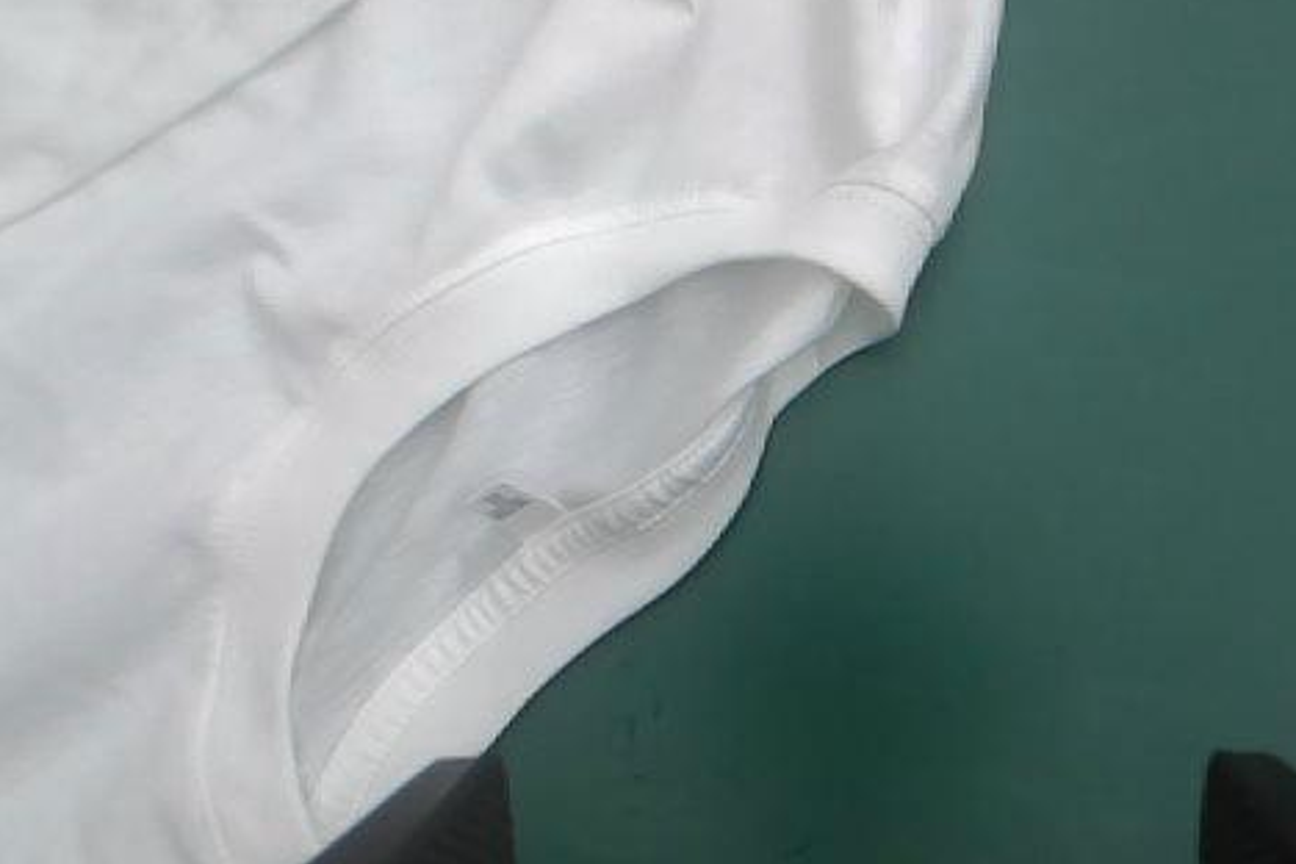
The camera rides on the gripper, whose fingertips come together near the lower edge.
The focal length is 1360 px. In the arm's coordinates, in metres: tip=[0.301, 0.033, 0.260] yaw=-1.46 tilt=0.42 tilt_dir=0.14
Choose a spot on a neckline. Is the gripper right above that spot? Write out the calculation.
Neckline: at (544, 488)
Spot straight below the gripper: (840, 682)
Offset right in the image ≈ -0.066 m
Offset up in the image ≈ 0.042 m
Image right, in the arm's axes = (cos(yaw), sin(yaw)) = (cos(-1.46), sin(-1.46)) = (0.111, -0.994)
Image up, in the arm's axes = (-sin(yaw), cos(yaw)) = (0.994, 0.111)
Move = offset right × image right + offset up × image up = -0.066 × (0.111, -0.994) + 0.042 × (0.994, 0.111) = (0.034, 0.070) m
Target = tip + move = (0.301, 0.033) + (0.034, 0.070) = (0.335, 0.103) m
Distance to move = √(0.034² + 0.070²) = 0.078 m
Lined up (within 0.02 m)? 0.078 ≥ 0.02, so no
